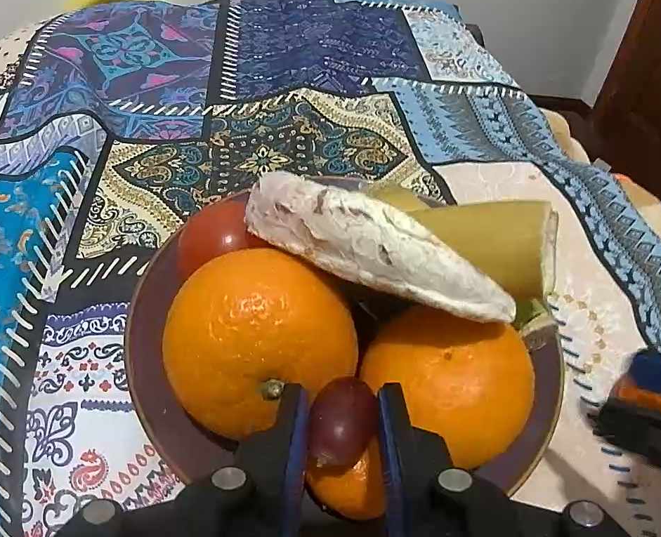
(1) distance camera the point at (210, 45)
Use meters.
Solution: 0.392 m
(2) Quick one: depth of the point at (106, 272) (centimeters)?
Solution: 20.3 cm
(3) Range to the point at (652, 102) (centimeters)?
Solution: 145.6 cm
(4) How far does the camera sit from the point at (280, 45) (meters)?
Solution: 0.406 m
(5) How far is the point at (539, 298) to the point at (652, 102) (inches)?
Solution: 81.3 in
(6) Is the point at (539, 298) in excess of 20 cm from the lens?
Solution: No
